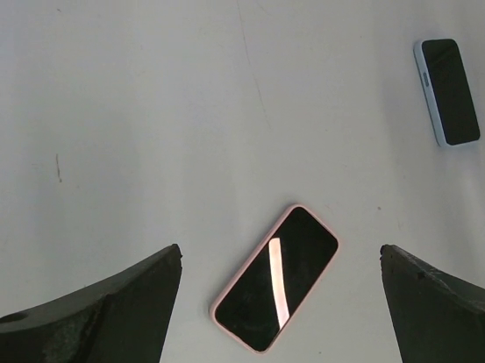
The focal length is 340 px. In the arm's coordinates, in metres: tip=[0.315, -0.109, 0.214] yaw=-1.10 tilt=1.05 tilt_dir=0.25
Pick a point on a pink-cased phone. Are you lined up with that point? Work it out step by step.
Pink-cased phone: at (287, 212)
Going straight down, the gripper lands at: (208, 256)
Gap right in the image ≈ 0.084 m
Gap up in the image ≈ 0.047 m
Image right, in the arm's axes = (cos(yaw), sin(yaw)) = (cos(-1.10), sin(-1.10)) = (0.454, -0.891)
Image up, in the arm's axes = (-sin(yaw), cos(yaw)) = (0.891, 0.454)
Move = gap right · image right + gap up · image up = 0.084 · (0.454, -0.891) + 0.047 · (0.891, 0.454) = (0.080, -0.054) m
New position = tip + move = (0.315, -0.109) + (0.080, -0.054) = (0.395, -0.163) m
Length of the move = √(0.080² + (-0.054)²) = 0.097 m
Lined up (within 0.02 m)? 0.097 ≥ 0.02, so no
